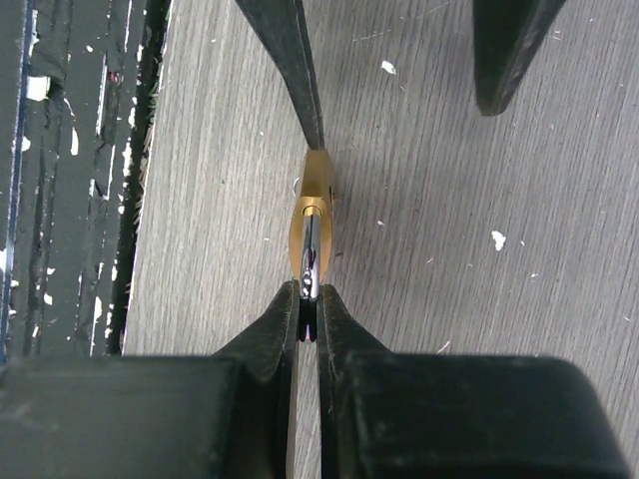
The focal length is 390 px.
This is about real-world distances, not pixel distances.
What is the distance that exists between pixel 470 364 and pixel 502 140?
19.7 cm

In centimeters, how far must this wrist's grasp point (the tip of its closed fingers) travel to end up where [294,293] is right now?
2.2

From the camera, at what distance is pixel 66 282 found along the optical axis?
0.218 metres

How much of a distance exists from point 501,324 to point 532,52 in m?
0.141

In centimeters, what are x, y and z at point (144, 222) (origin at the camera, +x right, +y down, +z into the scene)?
(-9.3, -1.2, 21.3)

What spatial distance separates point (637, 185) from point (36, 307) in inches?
13.10

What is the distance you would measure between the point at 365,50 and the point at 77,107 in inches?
6.10

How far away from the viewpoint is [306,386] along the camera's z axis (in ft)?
0.721

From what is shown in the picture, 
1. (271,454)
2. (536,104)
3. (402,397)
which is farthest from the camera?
(536,104)

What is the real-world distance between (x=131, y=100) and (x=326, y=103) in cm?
10.4

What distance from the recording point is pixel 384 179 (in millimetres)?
205

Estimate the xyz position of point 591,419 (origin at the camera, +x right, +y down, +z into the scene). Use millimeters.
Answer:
(22, 14, 31)

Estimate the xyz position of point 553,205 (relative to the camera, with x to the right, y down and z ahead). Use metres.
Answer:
(0.125, -0.020, 0.203)

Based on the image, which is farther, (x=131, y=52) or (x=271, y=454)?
(x=131, y=52)

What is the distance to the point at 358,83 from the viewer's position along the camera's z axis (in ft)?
0.658

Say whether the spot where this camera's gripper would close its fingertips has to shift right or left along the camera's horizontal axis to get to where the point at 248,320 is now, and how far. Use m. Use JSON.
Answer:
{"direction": "left", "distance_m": 0.034}

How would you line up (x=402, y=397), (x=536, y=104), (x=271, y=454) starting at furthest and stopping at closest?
(x=536, y=104) → (x=271, y=454) → (x=402, y=397)

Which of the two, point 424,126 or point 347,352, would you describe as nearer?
point 347,352

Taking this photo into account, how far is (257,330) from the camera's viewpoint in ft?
0.312

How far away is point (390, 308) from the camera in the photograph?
8.38 inches

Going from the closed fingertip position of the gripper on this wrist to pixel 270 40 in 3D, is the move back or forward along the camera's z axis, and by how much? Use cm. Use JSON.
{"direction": "back", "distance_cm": 4.3}

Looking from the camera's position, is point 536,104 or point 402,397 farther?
point 536,104

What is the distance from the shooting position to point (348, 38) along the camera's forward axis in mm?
198

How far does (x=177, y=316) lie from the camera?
21.8 centimetres

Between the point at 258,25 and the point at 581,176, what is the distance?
184 millimetres

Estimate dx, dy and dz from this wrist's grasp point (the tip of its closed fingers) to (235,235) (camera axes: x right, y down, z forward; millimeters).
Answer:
(-40, -23, 62)

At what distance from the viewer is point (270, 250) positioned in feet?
0.696
